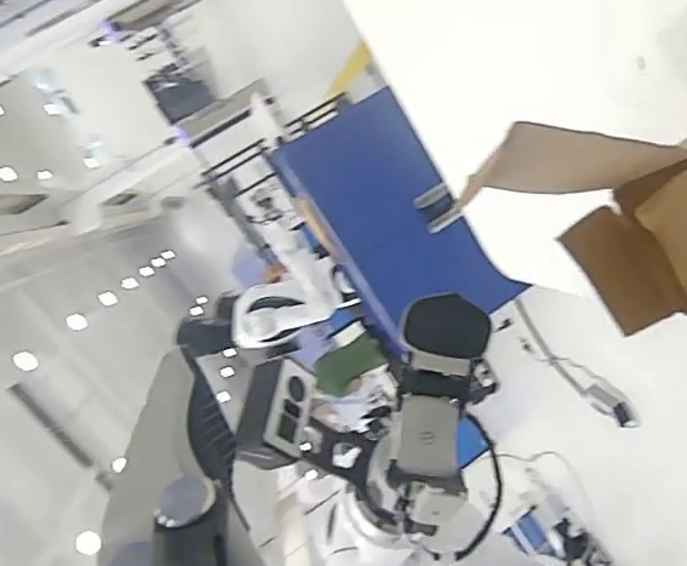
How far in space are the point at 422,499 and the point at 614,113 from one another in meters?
0.285

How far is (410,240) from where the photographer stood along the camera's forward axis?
147.5cm

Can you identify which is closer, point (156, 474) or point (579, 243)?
point (156, 474)

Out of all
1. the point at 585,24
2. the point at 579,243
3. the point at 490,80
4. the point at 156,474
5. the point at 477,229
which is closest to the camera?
the point at 156,474

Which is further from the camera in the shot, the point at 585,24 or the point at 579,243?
the point at 585,24

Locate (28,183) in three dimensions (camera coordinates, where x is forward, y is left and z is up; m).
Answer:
(6.607, 3.121, 1.004)

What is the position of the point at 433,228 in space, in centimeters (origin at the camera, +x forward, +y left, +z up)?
(147.1, -24.8, 13.9)

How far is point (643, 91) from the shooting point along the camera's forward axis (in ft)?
1.114

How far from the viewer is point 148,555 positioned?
0.278 ft

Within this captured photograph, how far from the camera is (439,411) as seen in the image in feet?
1.229

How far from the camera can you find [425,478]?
13.36 inches

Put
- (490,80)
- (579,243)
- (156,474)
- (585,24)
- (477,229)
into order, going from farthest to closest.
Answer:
(477,229) → (490,80) → (585,24) → (579,243) → (156,474)

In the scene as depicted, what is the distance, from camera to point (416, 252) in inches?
58.27

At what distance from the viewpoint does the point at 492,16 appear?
18.04 inches

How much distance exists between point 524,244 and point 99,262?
727.7cm

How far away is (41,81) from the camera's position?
20.594 feet

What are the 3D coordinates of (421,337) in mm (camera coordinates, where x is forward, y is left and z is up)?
(374, -55, -35)

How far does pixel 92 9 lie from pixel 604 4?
18.480ft

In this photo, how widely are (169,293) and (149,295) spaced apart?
8.46 inches

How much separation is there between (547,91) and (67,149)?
22.790 ft

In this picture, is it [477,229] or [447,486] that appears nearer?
[447,486]

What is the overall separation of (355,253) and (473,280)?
32.2 cm

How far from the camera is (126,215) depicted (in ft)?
23.420
